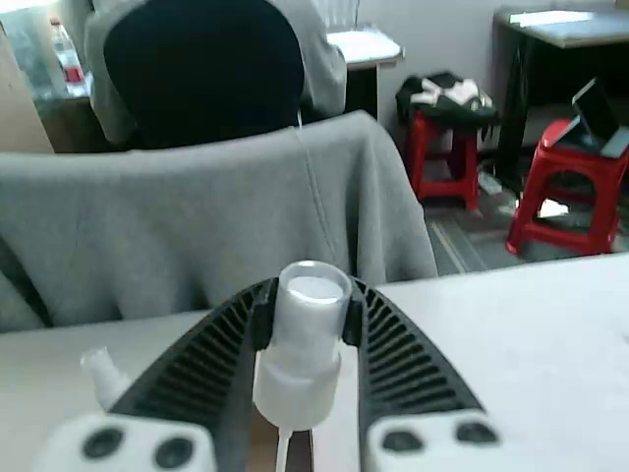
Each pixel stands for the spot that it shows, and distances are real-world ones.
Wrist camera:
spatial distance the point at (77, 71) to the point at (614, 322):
5 ft
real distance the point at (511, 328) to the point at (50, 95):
5 ft
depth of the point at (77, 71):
5 ft
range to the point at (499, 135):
6 ft
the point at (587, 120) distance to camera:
4 ft
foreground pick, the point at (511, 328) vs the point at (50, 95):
The point at (511, 328)
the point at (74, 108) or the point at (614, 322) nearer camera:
The point at (614, 322)
